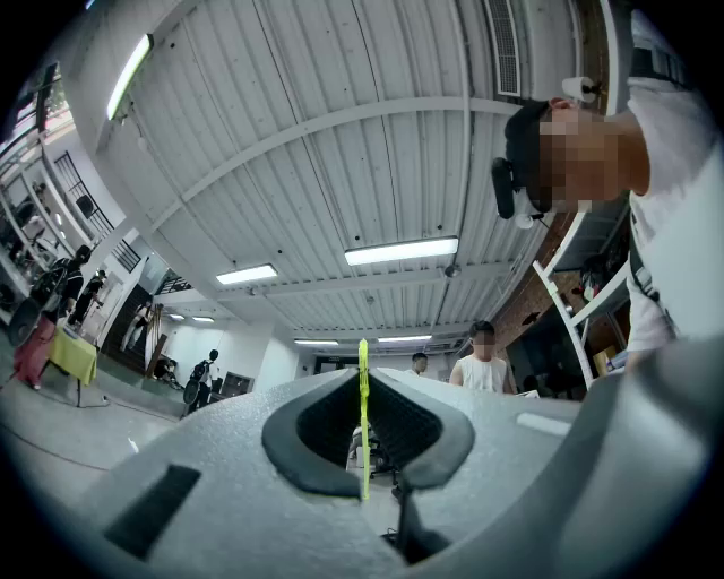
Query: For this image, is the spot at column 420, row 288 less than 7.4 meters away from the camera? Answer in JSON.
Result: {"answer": true}
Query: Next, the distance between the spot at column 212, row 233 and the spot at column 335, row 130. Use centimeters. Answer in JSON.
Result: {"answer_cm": 236.0}
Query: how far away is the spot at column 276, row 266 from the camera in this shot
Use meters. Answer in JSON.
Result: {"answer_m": 2.651}
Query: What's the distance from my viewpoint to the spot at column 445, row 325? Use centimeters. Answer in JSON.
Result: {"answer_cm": 413.9}
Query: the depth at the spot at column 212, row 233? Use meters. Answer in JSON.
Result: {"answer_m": 2.116}
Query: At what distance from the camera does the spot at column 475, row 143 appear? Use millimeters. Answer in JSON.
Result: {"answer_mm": 1169}
